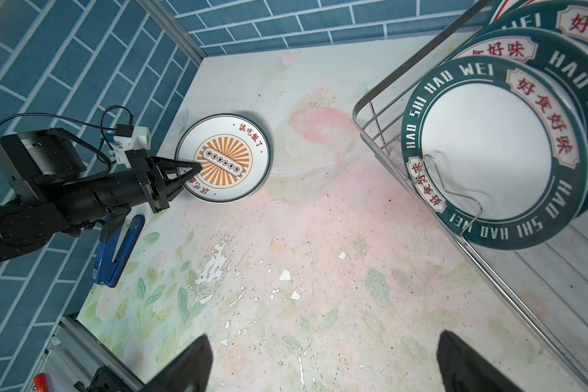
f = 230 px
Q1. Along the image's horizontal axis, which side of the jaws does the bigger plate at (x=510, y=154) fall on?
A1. Right.

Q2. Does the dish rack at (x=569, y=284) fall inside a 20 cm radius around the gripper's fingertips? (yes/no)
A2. No.

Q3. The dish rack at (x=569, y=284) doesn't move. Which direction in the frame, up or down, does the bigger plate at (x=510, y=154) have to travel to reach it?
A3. Down.

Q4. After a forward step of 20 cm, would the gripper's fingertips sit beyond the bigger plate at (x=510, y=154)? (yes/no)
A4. Yes.

